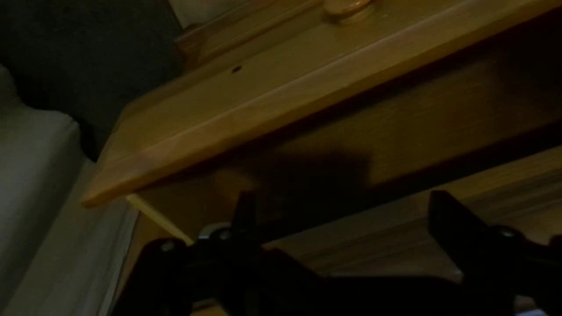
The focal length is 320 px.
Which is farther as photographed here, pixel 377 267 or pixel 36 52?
pixel 36 52

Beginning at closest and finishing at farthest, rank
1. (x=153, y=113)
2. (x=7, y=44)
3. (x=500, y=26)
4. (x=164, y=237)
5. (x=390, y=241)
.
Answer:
(x=500, y=26), (x=390, y=241), (x=153, y=113), (x=164, y=237), (x=7, y=44)

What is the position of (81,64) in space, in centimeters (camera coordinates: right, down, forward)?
(-57.4, -27.2, 92.1)

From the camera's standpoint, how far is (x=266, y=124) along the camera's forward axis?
222 millimetres

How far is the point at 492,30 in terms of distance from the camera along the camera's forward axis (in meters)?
0.19

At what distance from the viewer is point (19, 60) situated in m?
0.89

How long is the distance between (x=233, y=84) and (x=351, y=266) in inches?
6.57

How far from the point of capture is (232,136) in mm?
228

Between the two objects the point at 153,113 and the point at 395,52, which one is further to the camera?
the point at 153,113

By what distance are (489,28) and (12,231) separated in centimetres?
90.8

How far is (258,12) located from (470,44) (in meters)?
0.56

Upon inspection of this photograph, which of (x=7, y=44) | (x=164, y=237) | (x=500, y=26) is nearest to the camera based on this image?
(x=500, y=26)

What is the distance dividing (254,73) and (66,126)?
91.6 cm

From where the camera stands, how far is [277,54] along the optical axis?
10.19 inches

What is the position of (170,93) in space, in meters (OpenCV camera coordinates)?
(-0.107, -0.063, 0.307)

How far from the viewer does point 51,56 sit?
897 millimetres

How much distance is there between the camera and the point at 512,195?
23.2 cm

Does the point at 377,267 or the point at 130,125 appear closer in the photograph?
the point at 377,267

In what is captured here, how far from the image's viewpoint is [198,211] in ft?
1.20

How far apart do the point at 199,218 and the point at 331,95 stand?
225mm

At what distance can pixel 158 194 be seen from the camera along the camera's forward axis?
0.32 m

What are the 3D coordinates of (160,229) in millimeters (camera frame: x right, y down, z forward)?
(-154, 88, 408)

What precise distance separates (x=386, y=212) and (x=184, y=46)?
0.72 metres
